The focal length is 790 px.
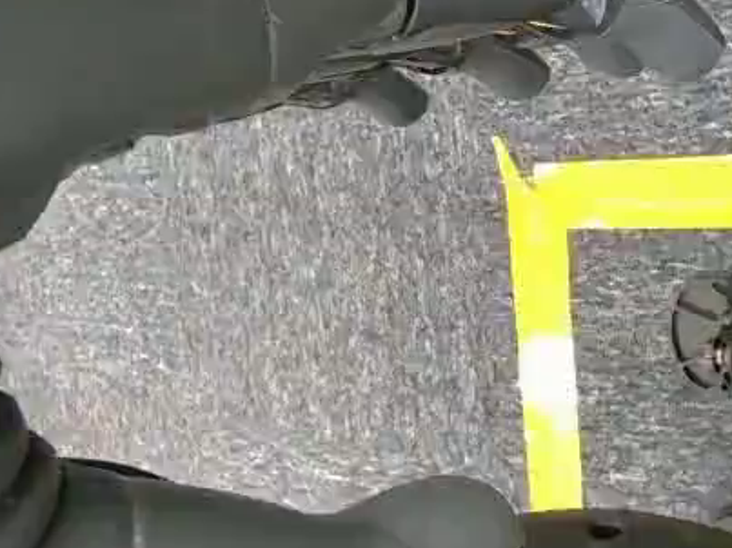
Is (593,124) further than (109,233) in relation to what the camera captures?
No

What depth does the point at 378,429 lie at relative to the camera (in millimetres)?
827

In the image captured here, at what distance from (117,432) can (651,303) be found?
78.0 centimetres

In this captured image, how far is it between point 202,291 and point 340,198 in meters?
0.242

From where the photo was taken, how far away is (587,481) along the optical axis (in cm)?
68.2

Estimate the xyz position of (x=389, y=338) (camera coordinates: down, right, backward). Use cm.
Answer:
(6.3, 2.6, -79.0)

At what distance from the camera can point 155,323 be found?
1016 millimetres

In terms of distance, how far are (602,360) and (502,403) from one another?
0.116 m

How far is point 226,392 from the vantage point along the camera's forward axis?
0.962 metres

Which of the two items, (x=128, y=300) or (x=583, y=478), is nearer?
(x=583, y=478)

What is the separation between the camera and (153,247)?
987 millimetres

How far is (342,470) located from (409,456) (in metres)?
0.098

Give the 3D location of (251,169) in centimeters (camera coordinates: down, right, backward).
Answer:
(-11.0, -11.5, -85.7)

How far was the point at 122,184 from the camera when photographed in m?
0.996

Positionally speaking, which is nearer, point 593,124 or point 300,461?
point 593,124

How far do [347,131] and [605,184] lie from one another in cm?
26.9

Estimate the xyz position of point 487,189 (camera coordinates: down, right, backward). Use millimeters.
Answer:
(-74, 108, -686)

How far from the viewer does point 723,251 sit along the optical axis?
55.9 centimetres

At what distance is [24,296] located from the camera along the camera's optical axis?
118.7 cm

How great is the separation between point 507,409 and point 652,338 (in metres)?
0.164

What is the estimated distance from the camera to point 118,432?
3.681 feet
